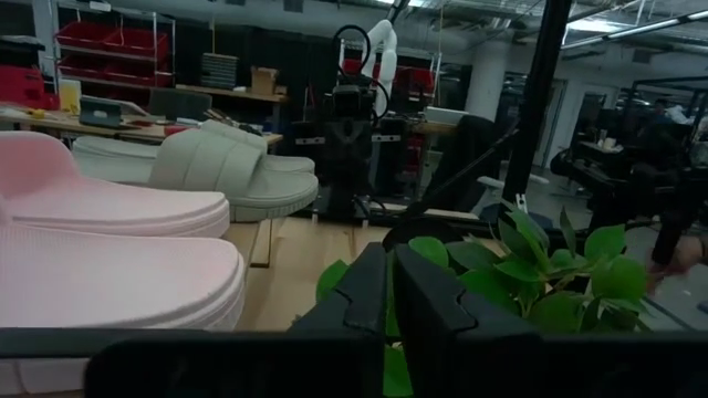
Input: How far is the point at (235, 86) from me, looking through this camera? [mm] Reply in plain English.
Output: The camera sees the point at (235, 86) at a depth of 4448 mm.
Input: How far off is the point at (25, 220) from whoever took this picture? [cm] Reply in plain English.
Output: The range from the camera to the point at (25, 220) is 19.7 cm.
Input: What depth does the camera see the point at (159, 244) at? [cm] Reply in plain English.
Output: In camera coordinates, the point at (159, 244) has a depth of 18.7 cm.
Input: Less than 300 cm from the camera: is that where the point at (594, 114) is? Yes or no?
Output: No.
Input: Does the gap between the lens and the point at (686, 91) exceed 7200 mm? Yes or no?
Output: No.
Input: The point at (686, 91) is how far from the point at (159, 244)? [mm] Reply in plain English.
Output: The 3D distance between the point at (159, 244) and the point at (686, 91) comes to 5897 mm.
